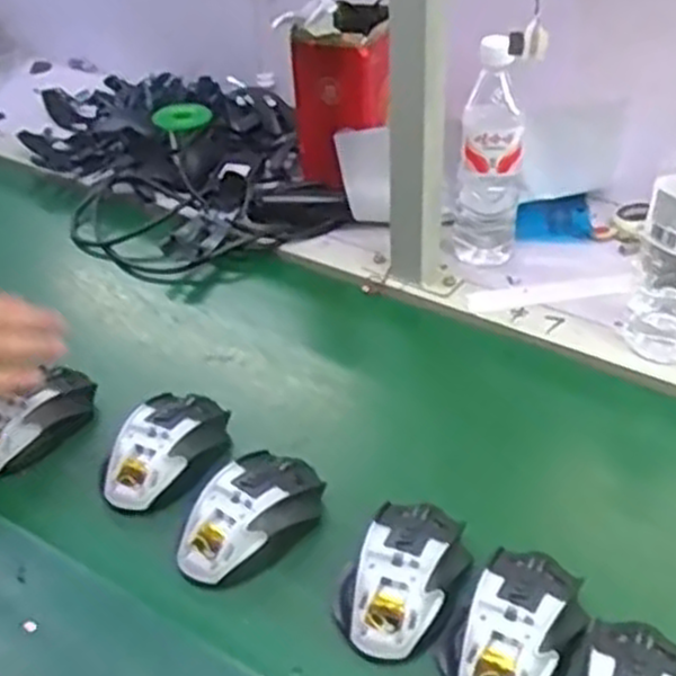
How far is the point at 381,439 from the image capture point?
0.788 m

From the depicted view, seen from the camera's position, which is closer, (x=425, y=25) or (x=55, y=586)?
(x=55, y=586)

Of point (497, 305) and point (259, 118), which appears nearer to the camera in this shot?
point (497, 305)

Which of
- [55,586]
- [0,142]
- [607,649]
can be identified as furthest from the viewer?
[0,142]

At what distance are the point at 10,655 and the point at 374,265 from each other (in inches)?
19.30

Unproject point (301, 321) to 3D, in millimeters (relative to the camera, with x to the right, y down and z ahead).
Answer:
(-37, -17, 885)

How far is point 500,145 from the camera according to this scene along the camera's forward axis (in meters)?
0.811

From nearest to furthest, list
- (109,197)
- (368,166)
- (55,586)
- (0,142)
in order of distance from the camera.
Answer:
(55,586)
(368,166)
(109,197)
(0,142)

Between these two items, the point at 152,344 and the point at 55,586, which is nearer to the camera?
the point at 55,586

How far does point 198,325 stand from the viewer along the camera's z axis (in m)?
0.857

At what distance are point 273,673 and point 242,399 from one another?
264 millimetres

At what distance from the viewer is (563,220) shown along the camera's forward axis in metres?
0.961

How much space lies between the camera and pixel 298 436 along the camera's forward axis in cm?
72.5

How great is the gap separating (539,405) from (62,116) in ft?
2.649

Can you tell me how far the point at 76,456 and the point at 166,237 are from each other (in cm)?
30.3

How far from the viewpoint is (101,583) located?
0.612m

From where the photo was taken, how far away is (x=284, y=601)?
589 millimetres

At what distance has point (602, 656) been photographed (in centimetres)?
50.2

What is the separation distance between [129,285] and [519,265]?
0.397 m

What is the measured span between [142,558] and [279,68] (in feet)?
2.435

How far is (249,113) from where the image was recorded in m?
1.107

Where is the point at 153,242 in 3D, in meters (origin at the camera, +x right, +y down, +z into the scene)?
(-0.197, -0.102, 0.948)

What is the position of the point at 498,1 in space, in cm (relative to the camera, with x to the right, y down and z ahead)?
(14.1, -29.6, 75.9)
